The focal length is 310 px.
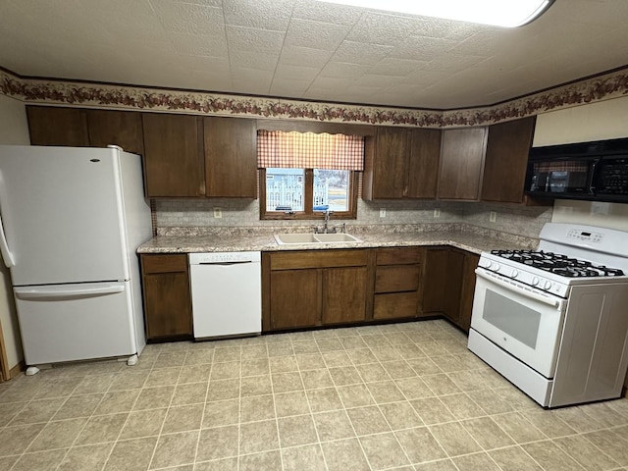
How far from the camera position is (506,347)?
2428mm

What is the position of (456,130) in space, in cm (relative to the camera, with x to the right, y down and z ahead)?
(155, -114, 338)

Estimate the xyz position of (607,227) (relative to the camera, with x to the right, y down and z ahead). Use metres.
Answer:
(2.24, -0.06, 2.38)

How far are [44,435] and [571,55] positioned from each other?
13.1 ft

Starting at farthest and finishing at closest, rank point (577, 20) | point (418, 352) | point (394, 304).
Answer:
point (394, 304)
point (418, 352)
point (577, 20)

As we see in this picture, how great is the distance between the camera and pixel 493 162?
312cm

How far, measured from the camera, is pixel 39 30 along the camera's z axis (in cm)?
179

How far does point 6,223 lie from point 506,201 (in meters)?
4.10

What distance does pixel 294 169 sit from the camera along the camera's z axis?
3465 mm

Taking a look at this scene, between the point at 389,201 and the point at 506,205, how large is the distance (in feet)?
4.05

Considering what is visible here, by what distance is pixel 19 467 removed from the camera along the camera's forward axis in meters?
1.64

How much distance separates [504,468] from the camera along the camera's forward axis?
5.50ft

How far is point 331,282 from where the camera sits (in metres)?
3.11

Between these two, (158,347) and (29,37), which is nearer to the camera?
(29,37)

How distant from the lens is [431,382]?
7.86ft

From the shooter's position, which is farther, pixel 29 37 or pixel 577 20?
pixel 29 37

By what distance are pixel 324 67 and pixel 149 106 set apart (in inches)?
66.9

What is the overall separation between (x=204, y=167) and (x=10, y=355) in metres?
2.10

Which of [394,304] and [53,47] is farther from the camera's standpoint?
[394,304]

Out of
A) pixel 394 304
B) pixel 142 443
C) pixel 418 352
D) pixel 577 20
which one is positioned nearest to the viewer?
pixel 577 20

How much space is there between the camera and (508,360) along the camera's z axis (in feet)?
7.86

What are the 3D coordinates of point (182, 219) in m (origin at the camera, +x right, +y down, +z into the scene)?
(-1.37, -0.17, 3.24)

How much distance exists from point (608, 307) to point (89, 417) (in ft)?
11.4
